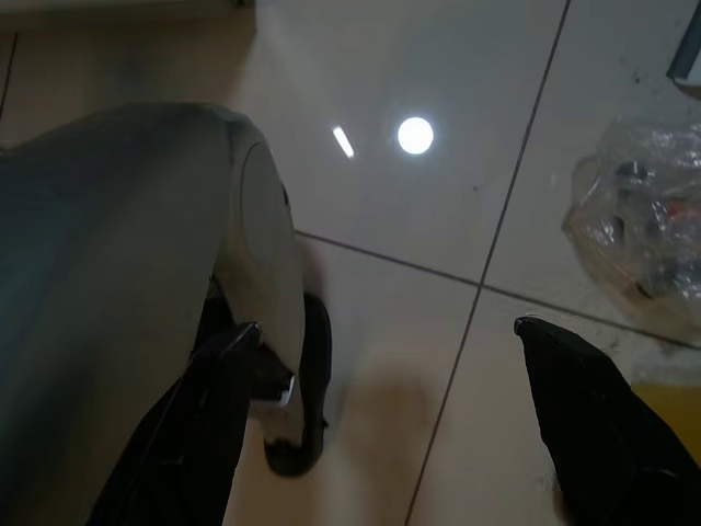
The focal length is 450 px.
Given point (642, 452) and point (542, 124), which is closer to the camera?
point (642, 452)

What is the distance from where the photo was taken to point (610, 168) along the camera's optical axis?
0.41 m

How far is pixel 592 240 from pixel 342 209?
0.25 meters

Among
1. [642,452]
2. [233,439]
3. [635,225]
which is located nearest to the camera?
[642,452]

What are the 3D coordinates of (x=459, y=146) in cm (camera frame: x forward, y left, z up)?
(45.9, -11.3, 10.8)

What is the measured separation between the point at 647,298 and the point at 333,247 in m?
0.31

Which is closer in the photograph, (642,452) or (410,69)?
(642,452)

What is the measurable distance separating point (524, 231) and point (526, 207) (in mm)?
24

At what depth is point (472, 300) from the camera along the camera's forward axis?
47.2cm

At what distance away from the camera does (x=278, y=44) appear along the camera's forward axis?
0.47 meters

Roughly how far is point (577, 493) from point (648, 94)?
1.458 ft

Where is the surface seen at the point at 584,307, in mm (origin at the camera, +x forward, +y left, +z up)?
(442, -235, -57)

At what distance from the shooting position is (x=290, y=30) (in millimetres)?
466

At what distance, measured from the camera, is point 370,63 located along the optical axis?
1.526ft

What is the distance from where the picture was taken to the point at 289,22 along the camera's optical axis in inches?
18.33

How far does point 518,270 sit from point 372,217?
16.0 centimetres

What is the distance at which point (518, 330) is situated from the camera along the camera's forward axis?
4.51 inches

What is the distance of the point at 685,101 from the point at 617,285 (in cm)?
17.6

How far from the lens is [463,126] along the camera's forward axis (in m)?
0.46

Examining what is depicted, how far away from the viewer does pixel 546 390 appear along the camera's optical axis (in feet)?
0.32

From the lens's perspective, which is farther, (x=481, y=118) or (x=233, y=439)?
(x=481, y=118)

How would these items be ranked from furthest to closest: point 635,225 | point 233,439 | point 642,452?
point 635,225 > point 233,439 > point 642,452

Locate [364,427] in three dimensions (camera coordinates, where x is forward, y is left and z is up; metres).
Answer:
(0.492, -0.016, -0.197)
